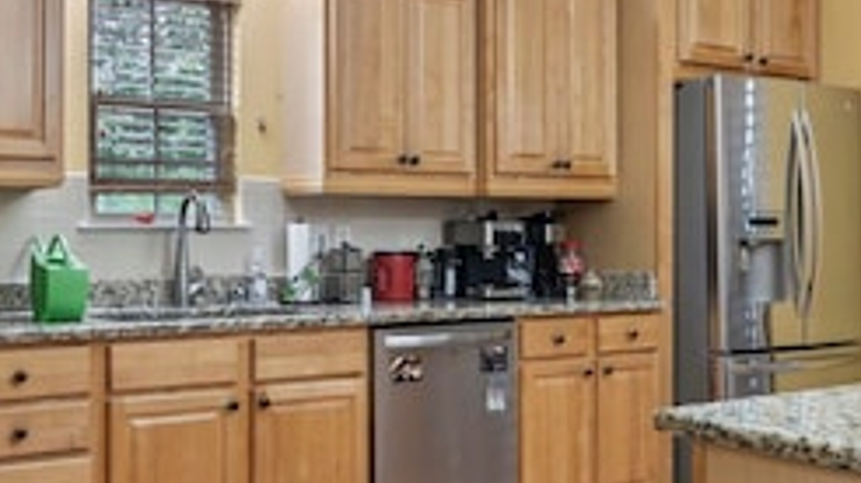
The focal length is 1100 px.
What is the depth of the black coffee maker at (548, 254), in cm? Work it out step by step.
Edge pixels: (544, 209), (551, 299)
True size ≈ 37.5 cm
Size in the image = √((551 − 544)² + (299 − 209)²) = 90 px
Distance = focal length × true size ÷ size in the image = 1100 × 37.5 ÷ 90 = 458.3 cm
